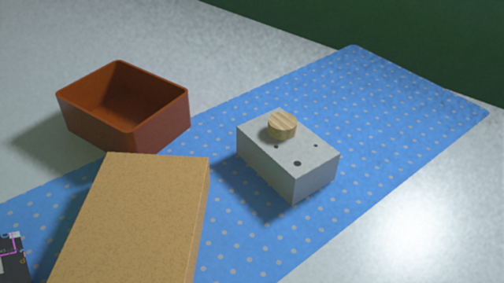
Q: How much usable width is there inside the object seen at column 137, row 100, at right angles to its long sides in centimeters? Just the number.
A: 10
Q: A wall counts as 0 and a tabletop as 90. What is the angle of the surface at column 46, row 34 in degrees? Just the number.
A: 90
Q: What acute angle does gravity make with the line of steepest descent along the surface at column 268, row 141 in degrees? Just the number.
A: 89
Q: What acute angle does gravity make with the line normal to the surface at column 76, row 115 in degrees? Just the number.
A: 90
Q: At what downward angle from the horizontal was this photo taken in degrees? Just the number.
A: 42
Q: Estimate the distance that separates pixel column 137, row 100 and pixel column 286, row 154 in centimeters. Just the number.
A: 25
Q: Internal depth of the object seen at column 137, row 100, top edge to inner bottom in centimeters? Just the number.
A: 5
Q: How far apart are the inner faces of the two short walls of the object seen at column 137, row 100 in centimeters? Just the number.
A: 13
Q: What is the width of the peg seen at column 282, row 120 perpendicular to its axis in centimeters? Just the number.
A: 3
